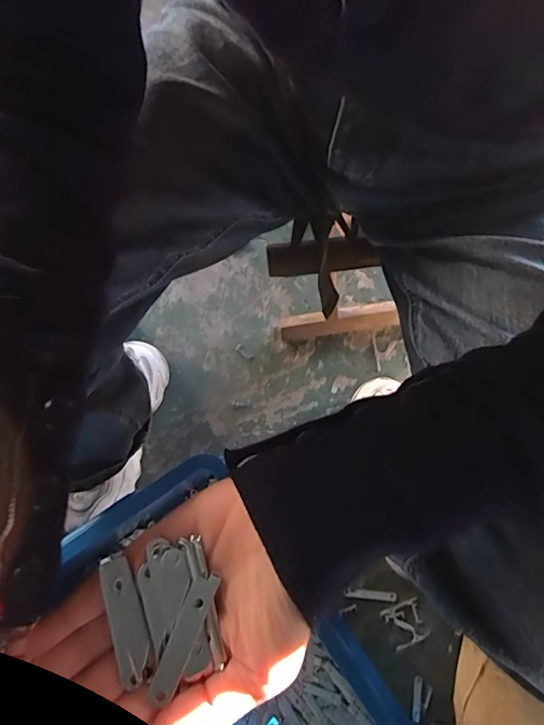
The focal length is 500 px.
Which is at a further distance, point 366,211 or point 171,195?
point 366,211

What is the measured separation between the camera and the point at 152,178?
28.5 cm

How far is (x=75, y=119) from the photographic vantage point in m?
0.21

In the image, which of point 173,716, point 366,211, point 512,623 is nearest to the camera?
point 173,716

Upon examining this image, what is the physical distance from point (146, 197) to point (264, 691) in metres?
0.25

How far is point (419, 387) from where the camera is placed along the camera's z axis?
0.23 metres

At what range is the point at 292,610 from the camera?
0.616 ft

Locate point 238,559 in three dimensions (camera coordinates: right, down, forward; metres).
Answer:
(-0.013, 0.078, 0.197)

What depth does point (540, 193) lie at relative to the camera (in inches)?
12.81

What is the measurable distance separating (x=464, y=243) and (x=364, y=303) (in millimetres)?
385

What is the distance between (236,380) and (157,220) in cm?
42.4

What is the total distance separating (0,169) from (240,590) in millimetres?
194

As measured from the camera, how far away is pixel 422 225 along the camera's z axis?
0.36 m

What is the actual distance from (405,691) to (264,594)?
23.77 inches

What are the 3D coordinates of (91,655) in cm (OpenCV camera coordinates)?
(-7.1, 11.5, 19.5)

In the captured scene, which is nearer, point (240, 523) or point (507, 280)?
point (240, 523)

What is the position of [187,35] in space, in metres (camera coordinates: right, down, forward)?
(-0.056, -0.218, 0.330)

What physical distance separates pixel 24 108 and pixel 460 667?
29.02 inches

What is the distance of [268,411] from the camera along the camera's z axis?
0.70 metres

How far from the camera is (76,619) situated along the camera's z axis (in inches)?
7.67

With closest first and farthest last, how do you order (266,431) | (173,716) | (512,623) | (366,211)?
(173,716), (512,623), (366,211), (266,431)

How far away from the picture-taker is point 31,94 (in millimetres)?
200

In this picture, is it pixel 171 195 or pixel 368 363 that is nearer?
pixel 171 195
